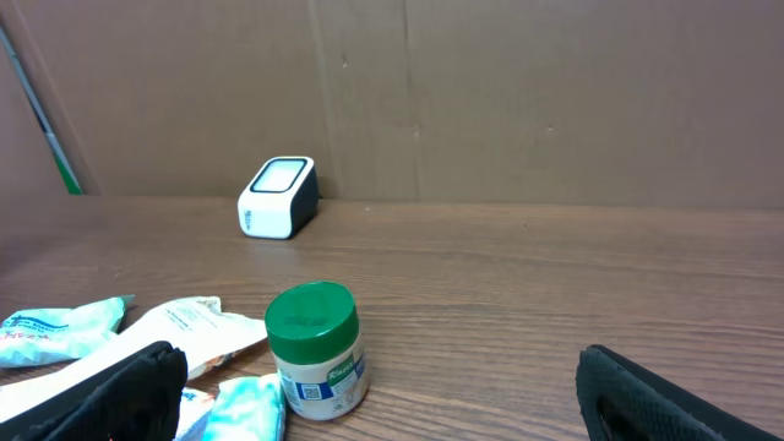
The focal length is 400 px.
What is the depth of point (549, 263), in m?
0.45
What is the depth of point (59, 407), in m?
0.06
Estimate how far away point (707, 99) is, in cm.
48.1
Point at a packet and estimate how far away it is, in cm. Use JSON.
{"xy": [50, 336], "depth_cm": 38.3}
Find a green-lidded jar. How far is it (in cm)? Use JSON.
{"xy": [311, 319], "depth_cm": 27.6}
